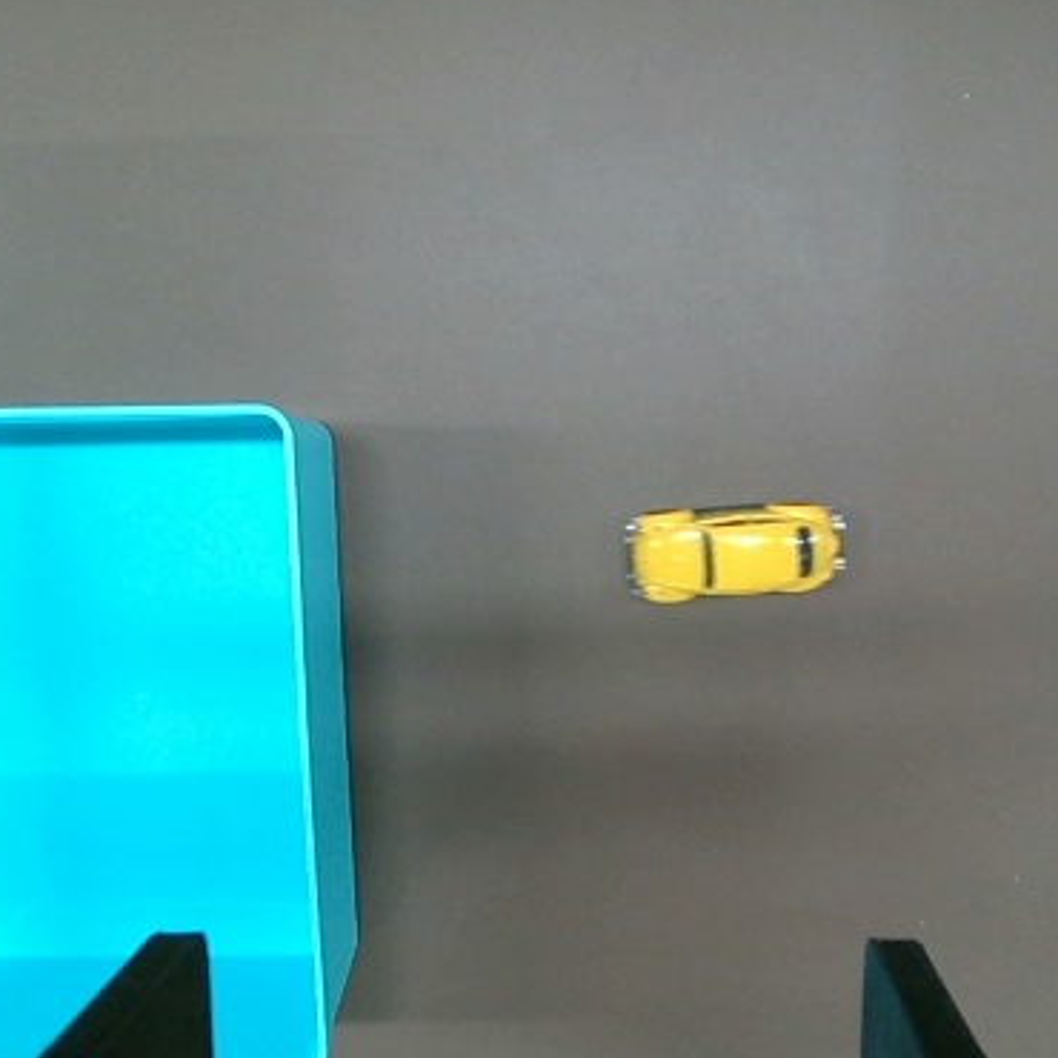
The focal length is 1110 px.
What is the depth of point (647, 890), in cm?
62.3
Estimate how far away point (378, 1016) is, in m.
0.634
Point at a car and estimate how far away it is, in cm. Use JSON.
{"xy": [739, 553], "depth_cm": 55.7}
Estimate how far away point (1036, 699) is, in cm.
60.6
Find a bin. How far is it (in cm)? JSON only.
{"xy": [327, 707], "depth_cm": 55.7}
